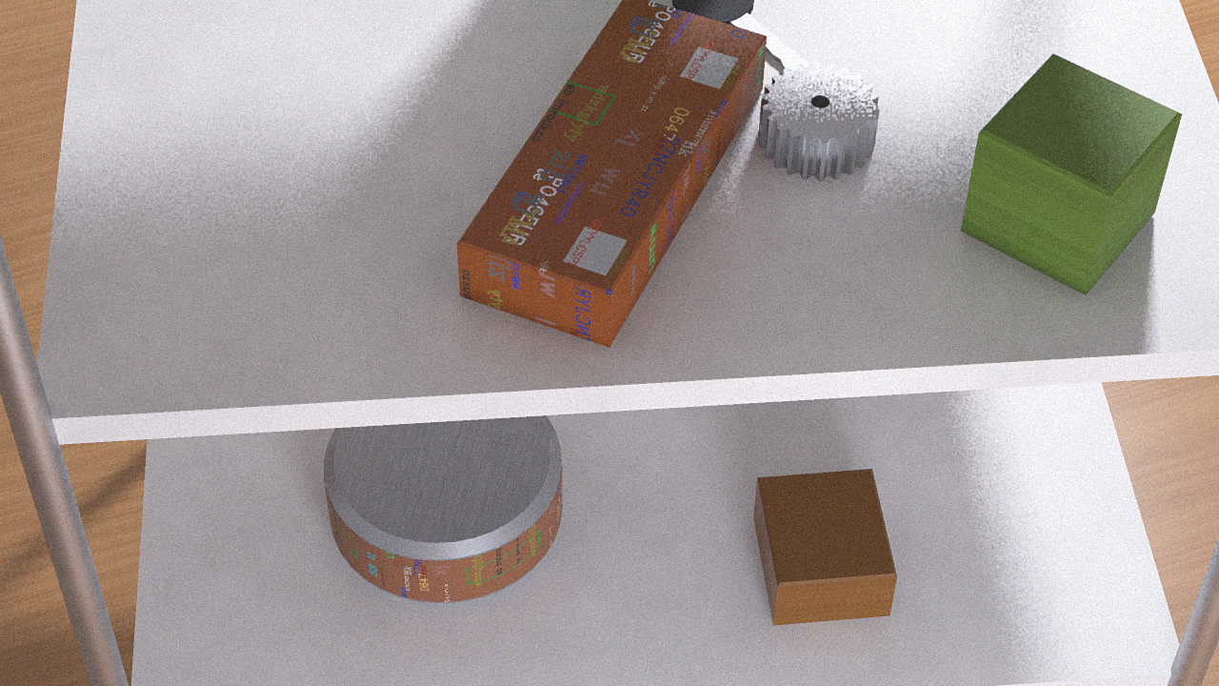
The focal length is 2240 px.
(1) How far is the surface at 1147,329 from me, looking through this camera (millimetres)?
Solution: 651 mm.
(2) What's the depth of the block @ 1069,172 in this frame (millimetres)?
Solution: 632 mm.
(3) For this image, determine the depth of the can @ 445,504. Give it in millimetres.
Solution: 781 mm.
(4) Estimate the extra distance from the camera to the surface at 623,476 compared with the gear @ 818,121. Give it in millimetres.
Solution: 150 mm.
(5) How far into the scene is the surface at 470,68, counting from the camera (millimetres)?
Solution: 722 mm.
(6) I'd like the distance from the camera to the surface at 1009,589. Give it in millimetres.
Solution: 802 mm.
(7) Checking: how far is the surface at 653,264 from my camera right now (millimetres)?
Solution: 659 mm.
(8) Where along the depth axis is the surface at 725,143, counting from the camera (millimetres)?
Solution: 693 mm.
